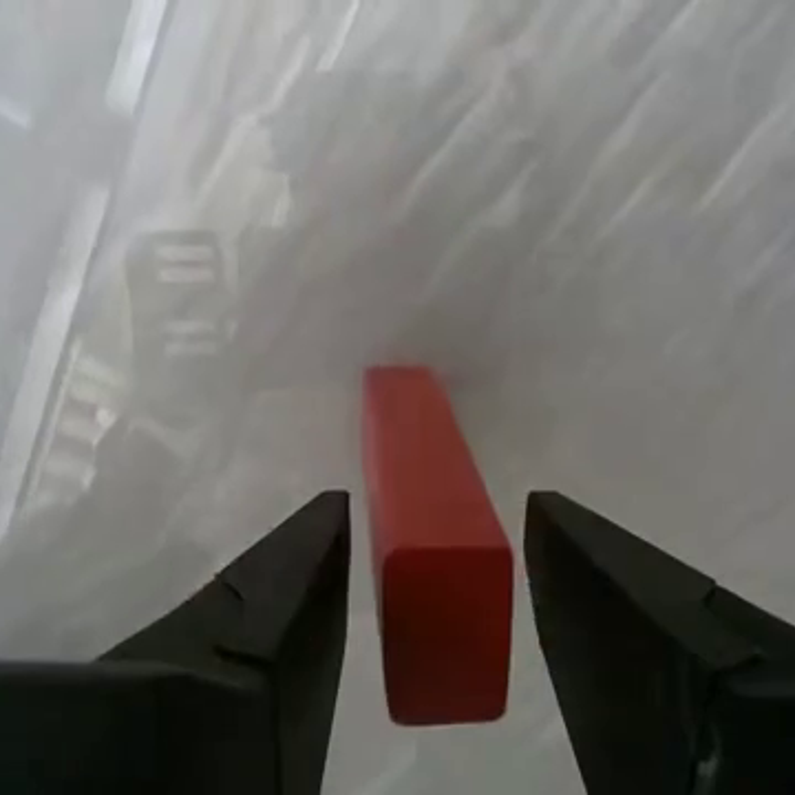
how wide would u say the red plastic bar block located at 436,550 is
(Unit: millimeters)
It's about 16 mm across.

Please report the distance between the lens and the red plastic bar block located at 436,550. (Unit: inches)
Maybe 3.3 in.

